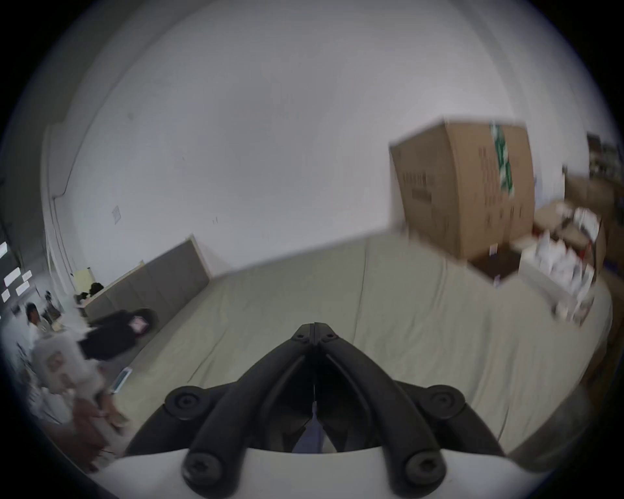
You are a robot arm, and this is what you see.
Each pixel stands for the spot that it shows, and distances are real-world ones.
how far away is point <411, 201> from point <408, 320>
72.7 cm or so.
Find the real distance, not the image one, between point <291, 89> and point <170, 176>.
Close to 109.6 cm.
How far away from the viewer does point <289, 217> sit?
About 116.9 cm.
